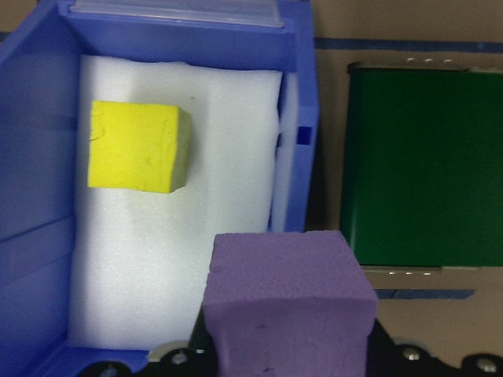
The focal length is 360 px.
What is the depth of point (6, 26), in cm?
33.1
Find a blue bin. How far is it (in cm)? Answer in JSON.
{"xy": [31, 157], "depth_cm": 25.9}
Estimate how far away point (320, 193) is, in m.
0.349
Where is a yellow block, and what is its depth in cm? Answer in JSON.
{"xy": [137, 147], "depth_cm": 25.3}
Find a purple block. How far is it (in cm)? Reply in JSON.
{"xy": [288, 301], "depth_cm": 11.8}
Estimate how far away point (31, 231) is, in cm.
26.3
